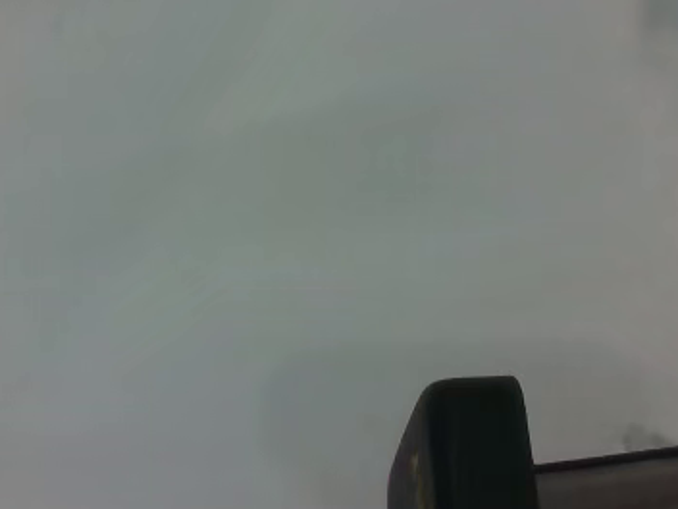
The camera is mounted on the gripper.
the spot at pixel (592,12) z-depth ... 0.40m
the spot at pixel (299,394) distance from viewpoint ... 0.36m
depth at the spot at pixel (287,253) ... 0.39m
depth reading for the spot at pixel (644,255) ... 0.35m
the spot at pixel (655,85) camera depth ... 0.38m
